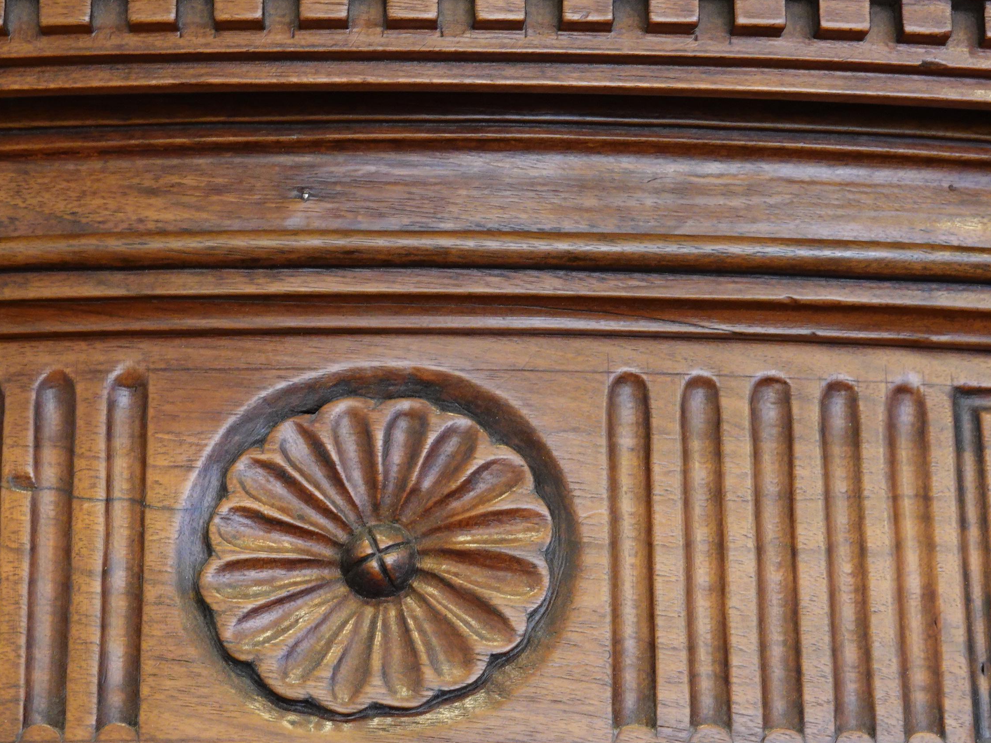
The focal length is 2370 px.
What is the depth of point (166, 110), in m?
0.682
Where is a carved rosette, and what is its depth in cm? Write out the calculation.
Position in the image: (376, 555)
Edges: (205, 596), (547, 511)
Size in pixels = √((547 − 205)² + (596 − 511)²) = 352 px
Real size ≈ 9.9 cm
Distance = focal length × real size / size in pixels = 2370 × 9.9 / 352 = 66.7 cm
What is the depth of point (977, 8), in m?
0.669
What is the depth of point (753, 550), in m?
0.665
